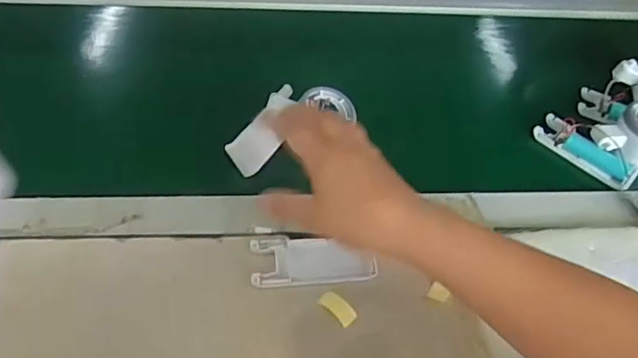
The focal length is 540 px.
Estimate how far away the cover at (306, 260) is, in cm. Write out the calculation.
Edge pixels: (251, 275), (377, 267)
Physical size ≈ 10.8 cm
Size in the image = √((377 - 251)² + (275 - 267)²) = 126 px
Depth = focal length · physical size / size in the image = 540 · 10.8 / 126 = 46.3 cm
